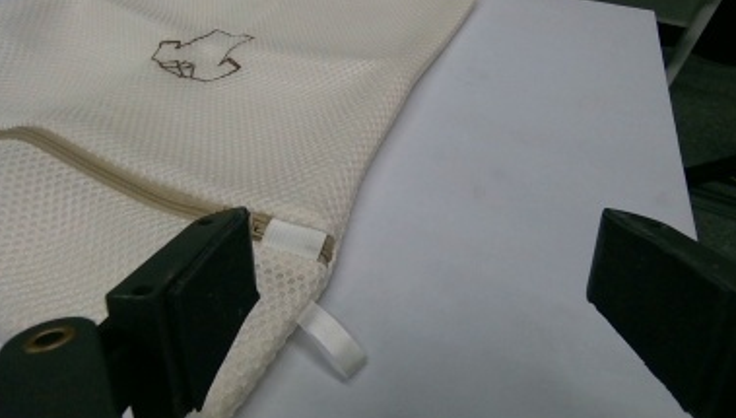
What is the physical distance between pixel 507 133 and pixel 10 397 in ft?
0.76

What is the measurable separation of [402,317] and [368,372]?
0.03m

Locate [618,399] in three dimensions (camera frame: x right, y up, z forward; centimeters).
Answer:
(8.7, -6.6, 14.1)

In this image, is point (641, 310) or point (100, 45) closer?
point (641, 310)

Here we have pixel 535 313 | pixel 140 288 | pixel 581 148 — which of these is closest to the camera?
pixel 140 288

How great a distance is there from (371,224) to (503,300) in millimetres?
65

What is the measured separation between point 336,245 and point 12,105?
20.3 centimetres

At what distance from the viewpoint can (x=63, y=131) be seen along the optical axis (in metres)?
0.22

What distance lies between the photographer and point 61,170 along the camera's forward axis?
192 millimetres

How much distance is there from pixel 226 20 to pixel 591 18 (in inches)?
11.35

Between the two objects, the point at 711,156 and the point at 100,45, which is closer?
the point at 100,45

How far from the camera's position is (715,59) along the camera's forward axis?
1.56 metres

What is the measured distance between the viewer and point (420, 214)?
196 mm

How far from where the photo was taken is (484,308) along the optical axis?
6.47 inches

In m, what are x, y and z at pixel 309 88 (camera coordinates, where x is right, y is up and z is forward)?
(-0.035, 0.072, 0.256)

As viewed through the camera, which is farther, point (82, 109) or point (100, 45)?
point (100, 45)

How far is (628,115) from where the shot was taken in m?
0.25

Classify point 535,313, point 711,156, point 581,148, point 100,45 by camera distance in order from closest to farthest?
point 535,313 → point 581,148 → point 100,45 → point 711,156

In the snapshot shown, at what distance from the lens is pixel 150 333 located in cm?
6.6

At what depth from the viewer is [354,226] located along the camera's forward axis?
7.53 inches

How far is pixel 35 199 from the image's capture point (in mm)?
182

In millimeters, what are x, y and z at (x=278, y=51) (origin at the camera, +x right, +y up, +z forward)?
(-59, 104, 283)

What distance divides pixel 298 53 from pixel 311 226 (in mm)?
149
